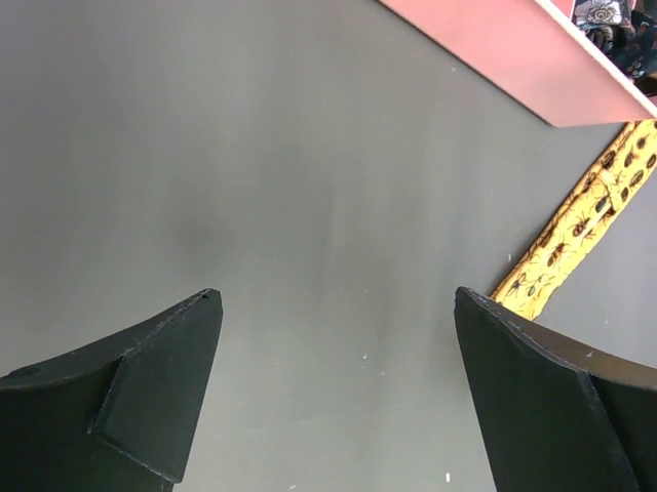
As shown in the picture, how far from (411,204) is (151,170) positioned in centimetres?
16.8

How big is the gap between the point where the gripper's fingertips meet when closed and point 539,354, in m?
0.08

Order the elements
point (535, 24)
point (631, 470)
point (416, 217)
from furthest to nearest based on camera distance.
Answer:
1. point (416, 217)
2. point (535, 24)
3. point (631, 470)

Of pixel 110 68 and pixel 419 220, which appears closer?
pixel 110 68

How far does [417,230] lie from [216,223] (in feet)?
0.47

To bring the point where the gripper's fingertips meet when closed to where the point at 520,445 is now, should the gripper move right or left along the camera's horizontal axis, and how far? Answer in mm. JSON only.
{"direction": "right", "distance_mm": 44}

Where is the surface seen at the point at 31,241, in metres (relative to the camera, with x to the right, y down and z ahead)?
(-0.136, -0.002, 0.178)

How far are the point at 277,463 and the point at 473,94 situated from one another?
0.29 m

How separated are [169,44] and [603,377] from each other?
220mm

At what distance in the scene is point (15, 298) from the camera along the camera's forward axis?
177 millimetres

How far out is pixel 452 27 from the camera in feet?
0.82

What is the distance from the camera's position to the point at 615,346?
0.44 meters

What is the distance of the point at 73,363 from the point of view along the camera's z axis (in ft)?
0.26

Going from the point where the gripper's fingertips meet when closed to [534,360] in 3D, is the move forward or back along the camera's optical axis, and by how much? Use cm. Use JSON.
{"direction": "back", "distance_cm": 6.1}

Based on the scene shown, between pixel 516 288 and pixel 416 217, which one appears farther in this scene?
pixel 516 288

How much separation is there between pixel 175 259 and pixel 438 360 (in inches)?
8.22

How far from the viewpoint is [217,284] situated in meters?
0.22

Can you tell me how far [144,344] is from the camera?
93 millimetres

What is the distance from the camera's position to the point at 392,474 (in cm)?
29.6

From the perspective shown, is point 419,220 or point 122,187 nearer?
point 122,187

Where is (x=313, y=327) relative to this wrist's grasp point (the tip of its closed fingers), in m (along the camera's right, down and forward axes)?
(-0.014, 0.032, 0.104)

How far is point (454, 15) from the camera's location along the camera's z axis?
9.50 inches

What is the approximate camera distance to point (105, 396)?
7.7 cm

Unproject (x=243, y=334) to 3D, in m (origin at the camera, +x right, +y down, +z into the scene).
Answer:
(-0.052, 0.051, 0.231)

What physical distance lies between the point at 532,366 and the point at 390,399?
0.712ft

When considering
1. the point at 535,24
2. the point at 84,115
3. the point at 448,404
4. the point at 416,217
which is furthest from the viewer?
the point at 448,404

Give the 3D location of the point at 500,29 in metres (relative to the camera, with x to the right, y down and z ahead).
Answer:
(0.101, -0.131, 0.239)
